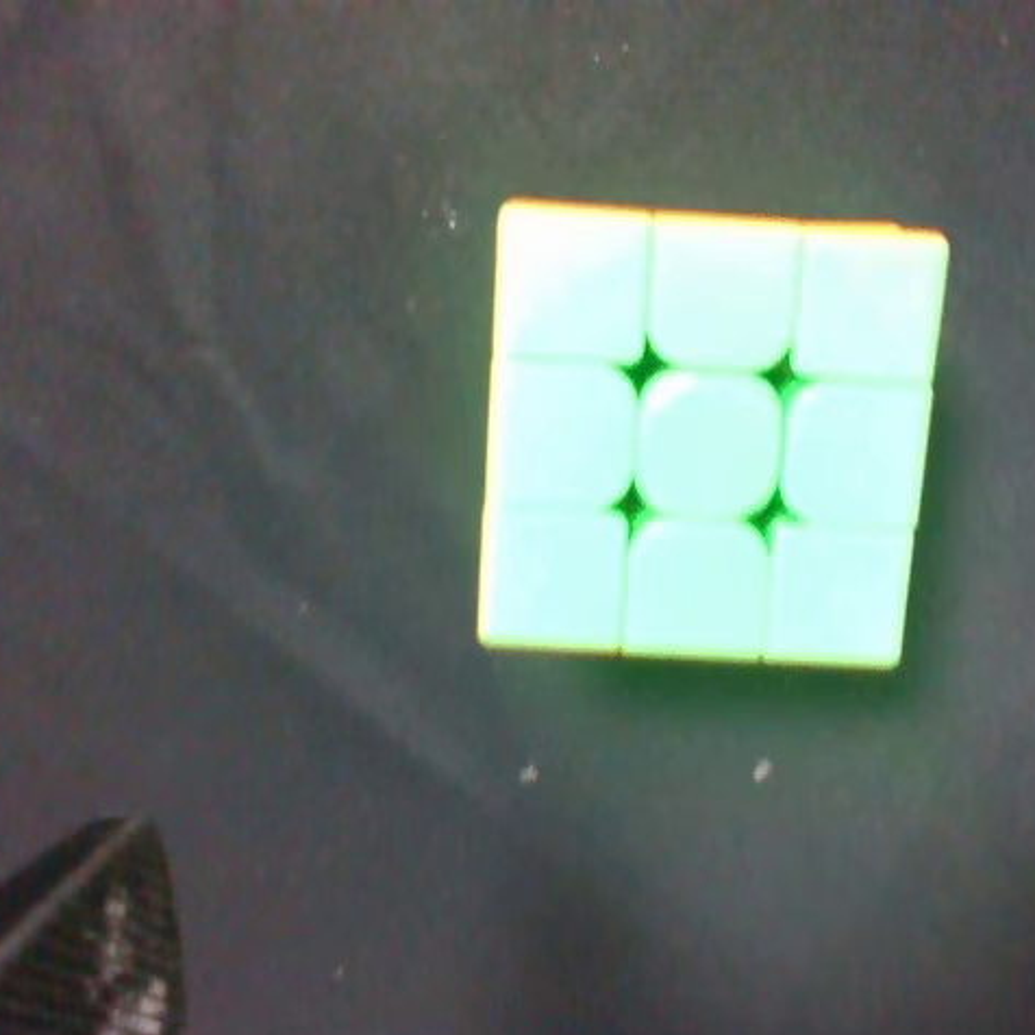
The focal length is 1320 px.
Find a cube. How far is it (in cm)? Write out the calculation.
Pixel: (712, 381)
Edge pixels: (695, 658), (724, 215)
Span in the image = sqrt((724 - 695)**2 + (658 - 215)**2) = 444 px
Physical span ~ 5.7 cm
Depth = focal length * physical span / span in the image = 1320 * 5.7 / 444 = 16.9 cm
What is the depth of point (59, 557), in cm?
21.9
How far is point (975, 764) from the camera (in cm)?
23.7
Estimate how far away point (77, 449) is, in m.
0.216
